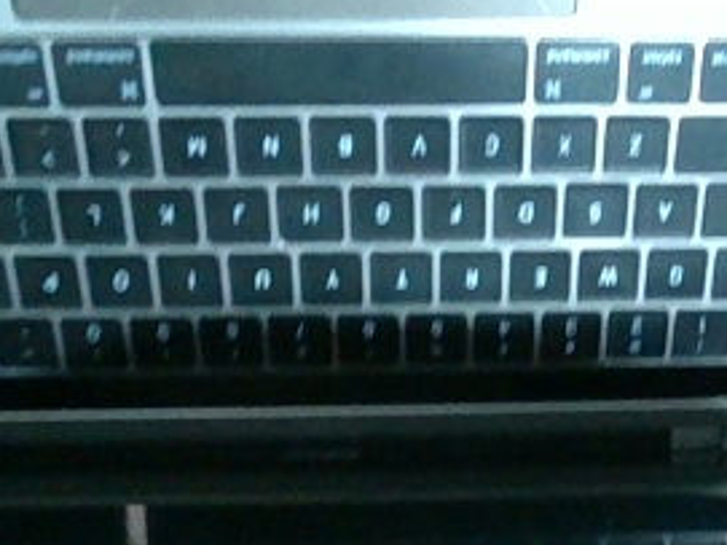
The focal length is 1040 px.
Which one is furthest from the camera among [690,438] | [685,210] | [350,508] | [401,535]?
[690,438]

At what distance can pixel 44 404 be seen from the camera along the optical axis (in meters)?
0.299

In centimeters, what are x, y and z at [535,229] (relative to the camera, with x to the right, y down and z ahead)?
(4.6, -1.1, 27.4)

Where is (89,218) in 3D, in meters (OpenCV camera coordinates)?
(-0.070, -0.014, 0.277)

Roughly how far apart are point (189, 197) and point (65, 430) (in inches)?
3.18

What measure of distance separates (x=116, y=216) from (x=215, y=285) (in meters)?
0.031

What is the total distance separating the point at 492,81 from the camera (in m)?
0.259

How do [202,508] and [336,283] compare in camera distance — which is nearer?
[202,508]

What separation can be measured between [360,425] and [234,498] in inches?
2.19

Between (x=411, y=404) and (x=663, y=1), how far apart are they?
127mm

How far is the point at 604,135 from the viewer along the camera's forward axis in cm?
26.4

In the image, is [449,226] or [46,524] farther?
[449,226]

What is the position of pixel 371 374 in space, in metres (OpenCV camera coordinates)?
(0.003, 0.029, 0.292)

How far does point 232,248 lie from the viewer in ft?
0.920

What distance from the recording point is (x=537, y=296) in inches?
11.09

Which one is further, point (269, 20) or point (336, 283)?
point (336, 283)

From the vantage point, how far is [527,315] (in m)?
0.284

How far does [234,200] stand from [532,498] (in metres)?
0.107

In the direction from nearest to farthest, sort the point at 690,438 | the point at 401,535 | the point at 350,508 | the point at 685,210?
1. the point at 401,535
2. the point at 350,508
3. the point at 685,210
4. the point at 690,438

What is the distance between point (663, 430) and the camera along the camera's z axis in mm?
297

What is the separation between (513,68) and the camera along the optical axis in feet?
0.846

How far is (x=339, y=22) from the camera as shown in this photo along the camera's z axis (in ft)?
0.836

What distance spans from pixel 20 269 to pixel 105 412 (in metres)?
0.047
